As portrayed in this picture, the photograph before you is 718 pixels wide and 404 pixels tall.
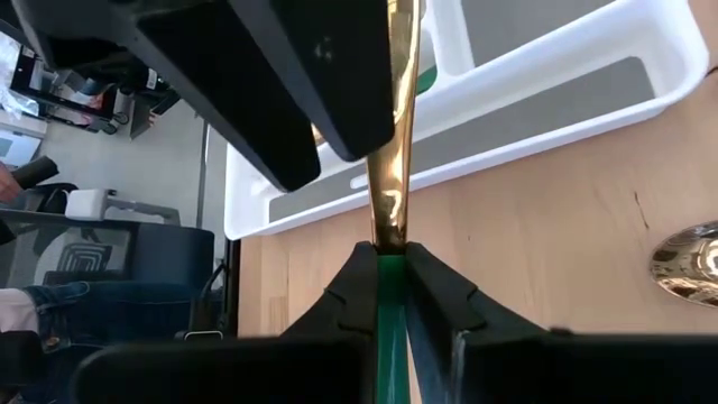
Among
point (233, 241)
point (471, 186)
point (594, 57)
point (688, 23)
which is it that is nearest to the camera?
point (688, 23)

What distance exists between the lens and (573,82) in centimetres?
22.8

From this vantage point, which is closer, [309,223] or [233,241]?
[309,223]

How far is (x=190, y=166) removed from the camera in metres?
2.43

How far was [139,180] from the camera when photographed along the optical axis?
113.56 inches

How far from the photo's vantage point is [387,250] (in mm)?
102

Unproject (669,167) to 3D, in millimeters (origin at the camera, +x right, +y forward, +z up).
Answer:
(169, 196, 18)

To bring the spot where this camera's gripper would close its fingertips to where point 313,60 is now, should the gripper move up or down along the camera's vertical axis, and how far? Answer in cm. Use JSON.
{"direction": "up", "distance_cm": 4.0}

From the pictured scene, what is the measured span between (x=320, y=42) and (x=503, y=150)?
19.9 cm

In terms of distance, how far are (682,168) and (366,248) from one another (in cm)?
19.6

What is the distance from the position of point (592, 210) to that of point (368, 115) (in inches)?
8.04

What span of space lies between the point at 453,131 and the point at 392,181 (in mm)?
195

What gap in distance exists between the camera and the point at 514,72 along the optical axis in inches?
9.04

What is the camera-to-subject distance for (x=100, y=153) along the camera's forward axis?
3534 mm

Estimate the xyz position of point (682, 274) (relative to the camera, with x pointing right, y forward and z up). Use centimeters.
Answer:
(15.8, 17.6, -3.6)

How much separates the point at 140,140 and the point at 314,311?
138.87 inches

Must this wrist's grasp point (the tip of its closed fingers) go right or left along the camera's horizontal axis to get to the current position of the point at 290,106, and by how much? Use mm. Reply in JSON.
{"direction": "left", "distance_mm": 28}

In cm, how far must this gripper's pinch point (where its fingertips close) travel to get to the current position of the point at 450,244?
17.1

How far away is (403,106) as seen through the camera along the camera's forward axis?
0.09 metres

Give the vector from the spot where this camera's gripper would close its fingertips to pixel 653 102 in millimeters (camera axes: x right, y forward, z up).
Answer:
(133, 66, 66)

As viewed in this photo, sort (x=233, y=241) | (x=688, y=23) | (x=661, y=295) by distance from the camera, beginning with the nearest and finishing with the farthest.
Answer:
(x=688, y=23)
(x=661, y=295)
(x=233, y=241)

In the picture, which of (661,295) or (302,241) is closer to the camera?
(661,295)

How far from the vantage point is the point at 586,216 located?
0.22 m

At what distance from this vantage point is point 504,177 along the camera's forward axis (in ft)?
0.83

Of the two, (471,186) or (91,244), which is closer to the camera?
(471,186)

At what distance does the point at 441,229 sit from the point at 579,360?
0.25 m

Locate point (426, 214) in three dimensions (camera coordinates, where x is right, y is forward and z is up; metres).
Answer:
(0.054, 0.287, -0.011)
